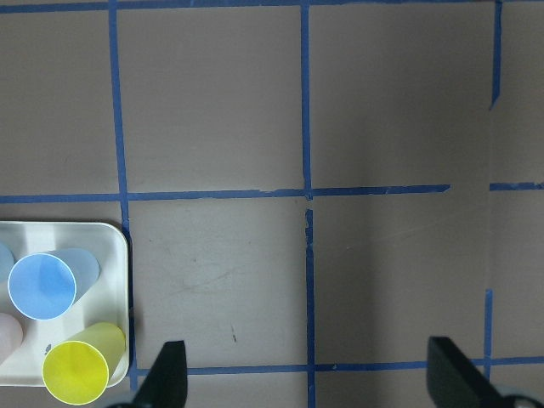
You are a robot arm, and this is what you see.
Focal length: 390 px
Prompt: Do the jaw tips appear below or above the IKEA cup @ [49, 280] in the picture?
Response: below

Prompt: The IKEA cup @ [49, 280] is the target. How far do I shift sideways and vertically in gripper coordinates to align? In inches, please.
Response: 11.5 left, 2.8 down

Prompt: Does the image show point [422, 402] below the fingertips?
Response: yes

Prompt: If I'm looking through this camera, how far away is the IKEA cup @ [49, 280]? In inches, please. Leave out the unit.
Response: 19.1

